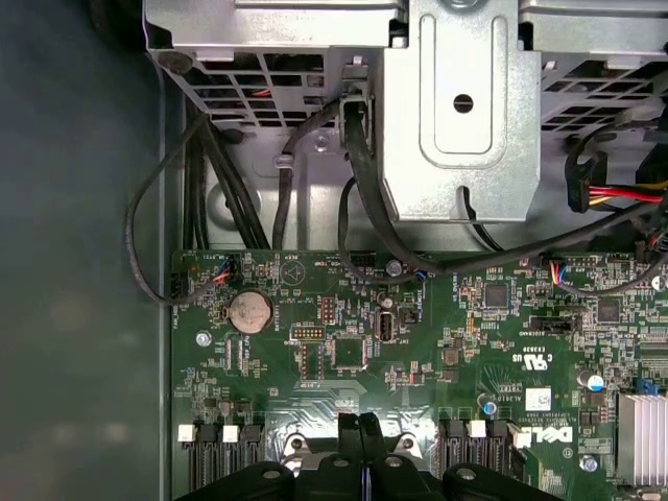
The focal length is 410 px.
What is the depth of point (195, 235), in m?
0.219
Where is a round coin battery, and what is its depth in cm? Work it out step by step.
Pixel: (248, 309)
Endpoints: (234, 327), (267, 295)
Apparent span = √((267 − 234)² + (327 − 295)²) = 46 px
Real span ≈ 2.2 cm
Distance = focal length × real span / apparent span = 410 × 2.2 / 46 = 19.6 cm
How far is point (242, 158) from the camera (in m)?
0.222
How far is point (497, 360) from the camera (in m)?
0.207
